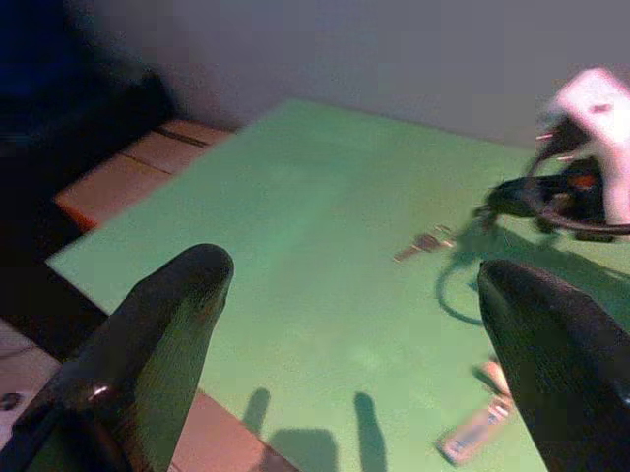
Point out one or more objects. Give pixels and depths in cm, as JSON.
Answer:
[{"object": "small keys", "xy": [426, 242], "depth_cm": 40.5}]

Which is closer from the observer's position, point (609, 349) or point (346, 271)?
point (609, 349)

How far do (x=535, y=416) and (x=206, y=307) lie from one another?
0.230 feet

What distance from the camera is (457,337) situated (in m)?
0.329

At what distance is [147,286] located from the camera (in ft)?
0.253

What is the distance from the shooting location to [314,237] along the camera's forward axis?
1.418ft

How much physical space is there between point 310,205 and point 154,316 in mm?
408

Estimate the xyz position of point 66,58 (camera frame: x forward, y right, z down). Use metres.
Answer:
(0.873, -0.550, -0.397)

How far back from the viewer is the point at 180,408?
0.078m

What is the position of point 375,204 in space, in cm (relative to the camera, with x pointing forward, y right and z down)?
(45.7, 6.6, -3.9)

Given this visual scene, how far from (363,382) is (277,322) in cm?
9.5

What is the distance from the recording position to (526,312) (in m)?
0.080

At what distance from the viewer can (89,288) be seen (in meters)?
0.420

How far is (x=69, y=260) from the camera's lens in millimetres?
457

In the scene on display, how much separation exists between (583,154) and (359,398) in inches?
8.95

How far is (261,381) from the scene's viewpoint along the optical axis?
12.78 inches

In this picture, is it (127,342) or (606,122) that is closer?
(127,342)

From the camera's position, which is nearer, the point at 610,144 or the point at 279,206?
the point at 610,144
